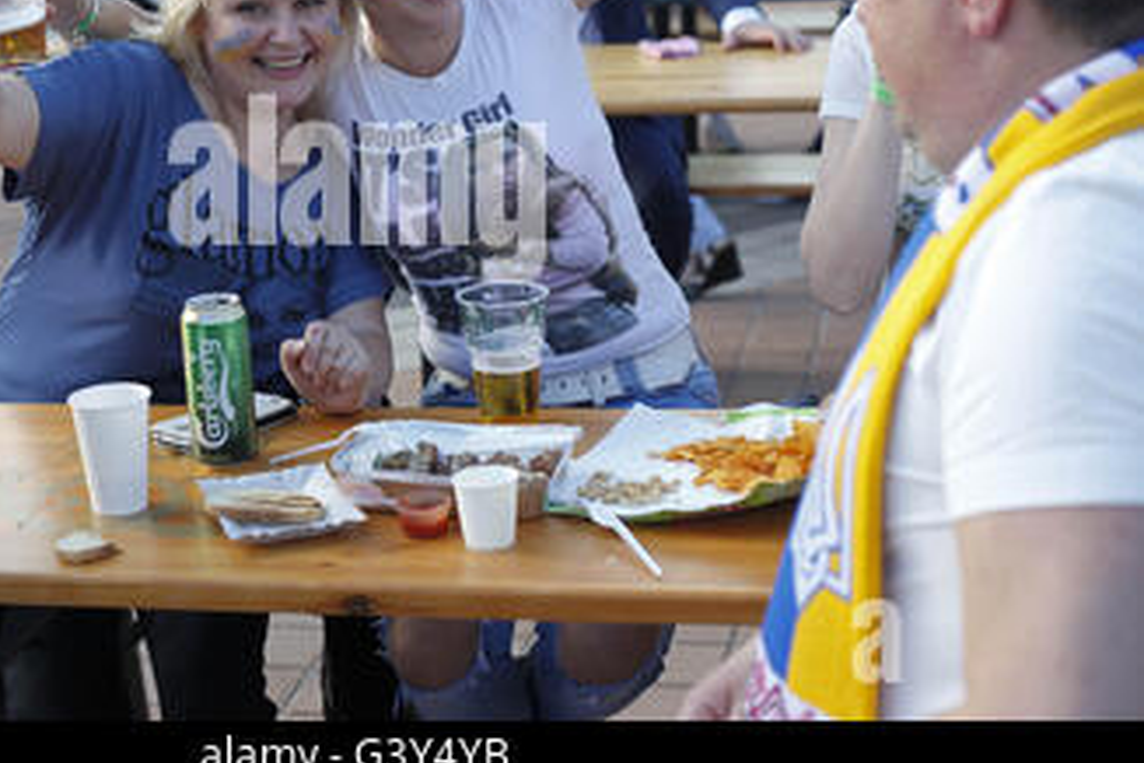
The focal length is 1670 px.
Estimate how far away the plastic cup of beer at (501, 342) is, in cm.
230.9
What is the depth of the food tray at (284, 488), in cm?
204.8
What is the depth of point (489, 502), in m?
1.922
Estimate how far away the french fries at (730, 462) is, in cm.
203.7
